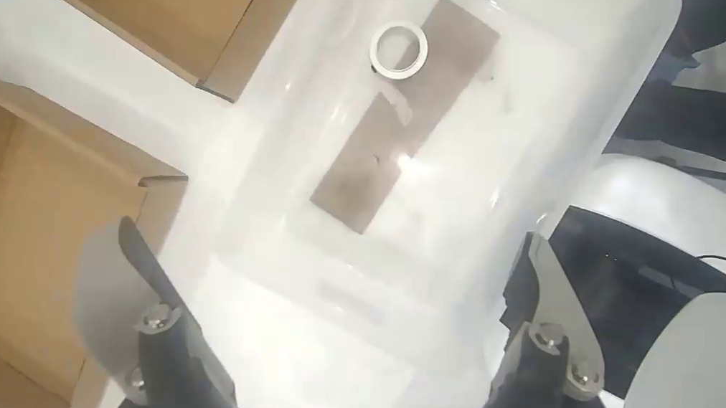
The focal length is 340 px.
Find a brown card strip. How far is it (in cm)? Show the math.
Location: (365, 172)
Edges: (338, 218), (471, 16)
Size in pixels = sqrt((471 - 338)^2 + (218 - 16)^2) = 242 px
Actual size: about 21.3 cm
Depth = focal length * actual size / size in pixels = 340 * 21.3 / 242 = 29.9 cm
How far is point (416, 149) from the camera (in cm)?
31.0
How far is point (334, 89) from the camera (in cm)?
31.0
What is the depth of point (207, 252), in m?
0.341
